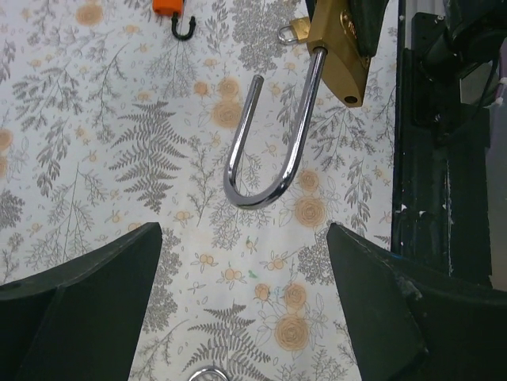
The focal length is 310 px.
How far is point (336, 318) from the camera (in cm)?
36.7
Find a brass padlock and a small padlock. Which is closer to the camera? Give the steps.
Brass padlock: at (333, 29), depth ≈ 14.6 cm
Small padlock: at (299, 25), depth ≈ 46.3 cm
Depths: 14.6 < 46.3
Answer: brass padlock
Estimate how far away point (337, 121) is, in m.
0.43
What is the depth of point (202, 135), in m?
0.42
